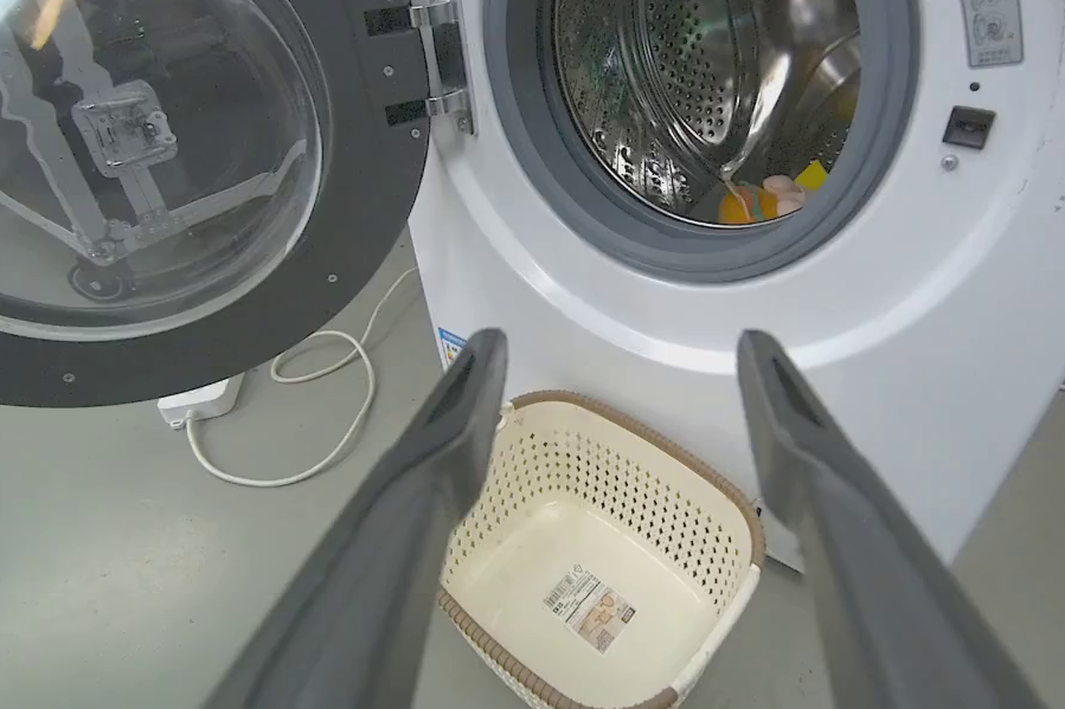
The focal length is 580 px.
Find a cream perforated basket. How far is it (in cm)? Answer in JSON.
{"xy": [605, 553], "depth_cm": 63.4}
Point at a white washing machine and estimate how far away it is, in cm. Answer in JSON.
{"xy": [801, 115], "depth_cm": 74.5}
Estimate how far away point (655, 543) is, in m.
0.625
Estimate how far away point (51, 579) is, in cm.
62.2
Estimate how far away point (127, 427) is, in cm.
81.4
